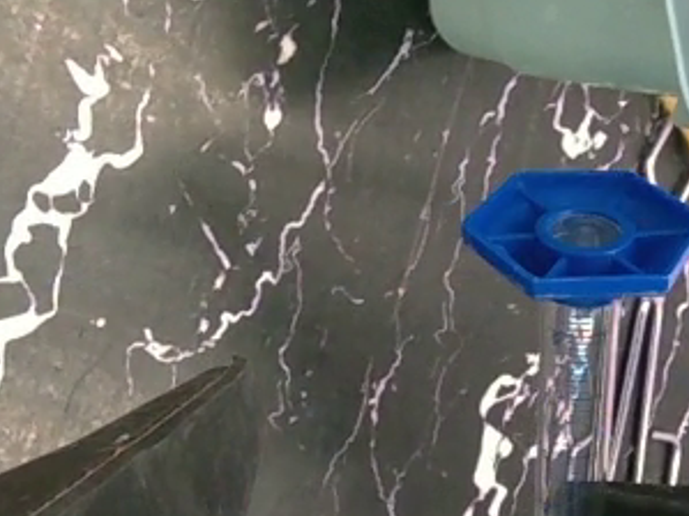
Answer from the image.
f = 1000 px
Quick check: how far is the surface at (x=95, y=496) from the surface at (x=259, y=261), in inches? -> About 9.2 inches.
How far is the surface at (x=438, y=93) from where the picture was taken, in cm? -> About 36.0 centimeters.
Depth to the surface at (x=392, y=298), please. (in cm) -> About 36.5 centimeters.
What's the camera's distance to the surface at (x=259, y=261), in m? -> About 0.336 meters.
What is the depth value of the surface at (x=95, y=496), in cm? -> About 10.2 centimeters.
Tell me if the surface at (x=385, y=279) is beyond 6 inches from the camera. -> Yes.
